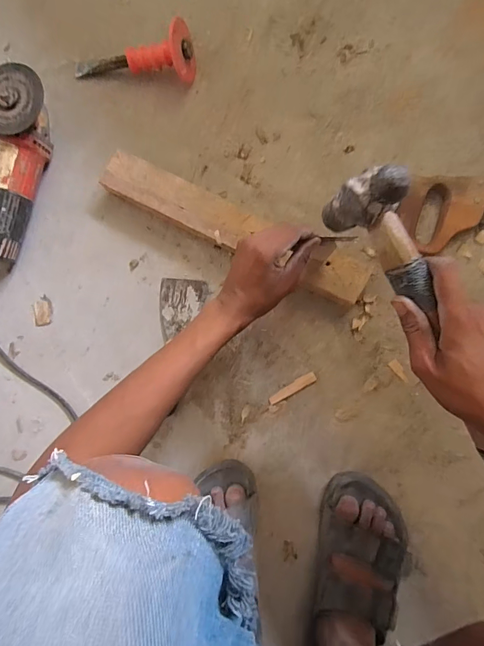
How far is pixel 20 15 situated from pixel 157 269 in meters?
0.487

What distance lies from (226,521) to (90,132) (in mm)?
623

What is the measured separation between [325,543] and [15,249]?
0.604 metres

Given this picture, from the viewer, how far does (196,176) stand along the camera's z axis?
0.577 m

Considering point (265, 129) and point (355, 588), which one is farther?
point (265, 129)

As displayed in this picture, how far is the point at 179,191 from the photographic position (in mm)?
541

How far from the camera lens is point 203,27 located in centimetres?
59.5

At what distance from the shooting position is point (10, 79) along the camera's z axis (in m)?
0.523

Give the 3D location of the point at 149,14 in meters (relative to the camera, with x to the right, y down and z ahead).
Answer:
(-0.150, -0.496, 0.607)

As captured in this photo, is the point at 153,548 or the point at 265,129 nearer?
the point at 153,548

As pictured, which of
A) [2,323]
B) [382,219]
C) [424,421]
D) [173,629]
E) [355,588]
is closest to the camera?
[173,629]

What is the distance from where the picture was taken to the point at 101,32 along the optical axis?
0.614 m

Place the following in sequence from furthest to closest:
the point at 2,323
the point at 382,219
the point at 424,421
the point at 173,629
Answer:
the point at 2,323 > the point at 424,421 > the point at 382,219 > the point at 173,629

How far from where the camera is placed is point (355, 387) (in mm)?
531

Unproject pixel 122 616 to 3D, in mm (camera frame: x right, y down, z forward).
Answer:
(-40, 99, 127)

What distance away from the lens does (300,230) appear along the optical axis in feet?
1.304

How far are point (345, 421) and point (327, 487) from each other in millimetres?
91

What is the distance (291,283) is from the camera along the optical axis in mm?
422

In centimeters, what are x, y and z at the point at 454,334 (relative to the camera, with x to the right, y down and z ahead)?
(16.1, 0.9, 28.5)

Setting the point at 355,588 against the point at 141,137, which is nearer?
the point at 355,588

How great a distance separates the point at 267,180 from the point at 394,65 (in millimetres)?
251

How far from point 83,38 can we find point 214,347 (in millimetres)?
580

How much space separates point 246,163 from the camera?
0.570 meters
